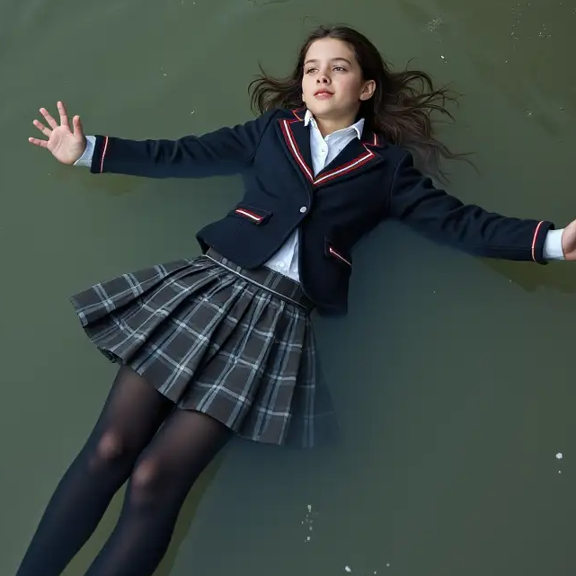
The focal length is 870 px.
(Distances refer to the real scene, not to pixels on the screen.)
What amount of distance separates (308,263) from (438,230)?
18.4 inches

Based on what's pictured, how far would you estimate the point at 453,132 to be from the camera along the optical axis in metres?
3.53

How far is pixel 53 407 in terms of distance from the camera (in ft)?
10.2

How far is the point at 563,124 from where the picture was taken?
352cm

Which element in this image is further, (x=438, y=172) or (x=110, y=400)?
(x=438, y=172)

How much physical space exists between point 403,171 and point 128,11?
5.17 feet

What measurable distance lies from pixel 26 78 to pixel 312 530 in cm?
219

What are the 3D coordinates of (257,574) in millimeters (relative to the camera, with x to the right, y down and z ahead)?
(-97, 918, 2870)

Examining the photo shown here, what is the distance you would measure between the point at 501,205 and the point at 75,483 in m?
1.87

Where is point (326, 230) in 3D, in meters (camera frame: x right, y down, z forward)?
(0.13, -0.19, 2.93)

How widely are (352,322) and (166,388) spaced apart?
0.85 m

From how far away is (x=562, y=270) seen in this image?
10.8 ft

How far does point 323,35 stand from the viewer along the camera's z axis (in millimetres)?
3137

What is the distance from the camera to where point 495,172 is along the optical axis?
11.3 feet

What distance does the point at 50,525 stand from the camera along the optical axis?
2637mm

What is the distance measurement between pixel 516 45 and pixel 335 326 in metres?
1.52

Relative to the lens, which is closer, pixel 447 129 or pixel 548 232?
pixel 548 232

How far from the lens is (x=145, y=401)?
8.91ft

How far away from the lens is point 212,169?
3.19 meters

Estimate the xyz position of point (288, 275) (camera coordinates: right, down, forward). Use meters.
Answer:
(0.00, -0.04, 2.90)

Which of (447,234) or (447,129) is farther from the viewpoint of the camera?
(447,129)
